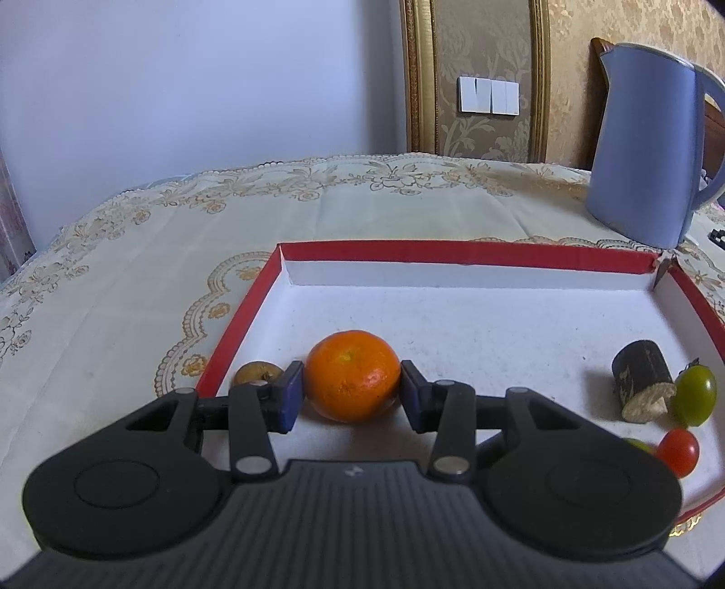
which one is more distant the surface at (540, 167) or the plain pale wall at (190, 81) The plain pale wall at (190, 81) is more distant.
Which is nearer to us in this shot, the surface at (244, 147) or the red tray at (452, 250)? Closer: the red tray at (452, 250)
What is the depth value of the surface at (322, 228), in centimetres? Close to 31.7 centimetres.
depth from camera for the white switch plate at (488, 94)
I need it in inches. 26.1 inches.
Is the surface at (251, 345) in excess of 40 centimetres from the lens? No
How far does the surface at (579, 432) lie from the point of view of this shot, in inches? I'd estimate 2.4 inches.
